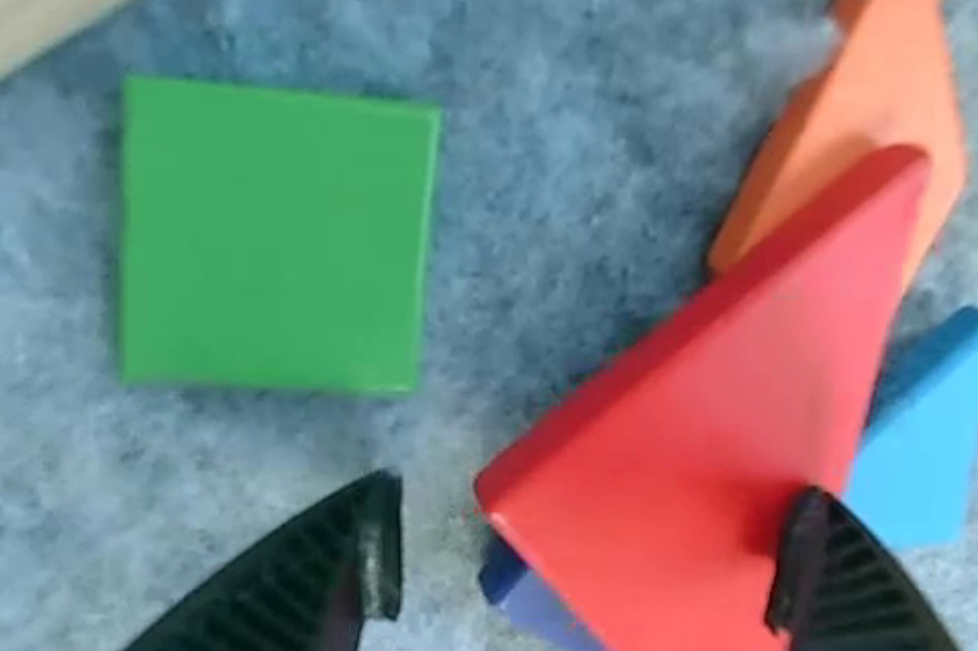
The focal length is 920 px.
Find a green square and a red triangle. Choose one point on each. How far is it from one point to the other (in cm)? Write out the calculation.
Green square: pixel (278, 233), depth ~ 10.5 cm
Red triangle: pixel (721, 454), depth ~ 10.9 cm
Gap across the image ~ 5.8 cm
Depth gap = 10.9 - 10.5 = 0.4 cm
Straight-line distance = sqrt(gap across the image**2 + depth gap**2) = sqrt(5.8**2 + 0.4**2) = 5.8 cm
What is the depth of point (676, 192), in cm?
12.1
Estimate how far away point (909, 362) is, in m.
0.132
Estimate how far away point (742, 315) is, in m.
0.105
